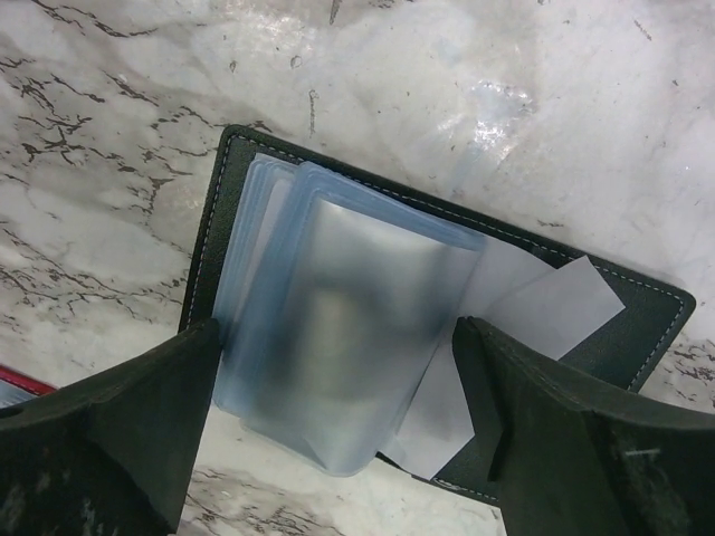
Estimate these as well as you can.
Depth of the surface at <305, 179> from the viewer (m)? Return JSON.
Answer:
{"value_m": 0.126}
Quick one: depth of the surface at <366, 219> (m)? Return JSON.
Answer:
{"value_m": 0.125}
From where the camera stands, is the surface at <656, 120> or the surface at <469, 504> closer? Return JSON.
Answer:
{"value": "surface at <656, 120>"}
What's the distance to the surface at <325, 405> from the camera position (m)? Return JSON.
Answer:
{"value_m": 0.146}
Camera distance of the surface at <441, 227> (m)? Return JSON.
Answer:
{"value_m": 0.131}
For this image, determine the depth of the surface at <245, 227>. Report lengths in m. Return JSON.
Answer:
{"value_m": 0.137}
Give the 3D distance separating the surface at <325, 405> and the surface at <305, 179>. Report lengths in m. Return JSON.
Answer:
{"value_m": 0.074}
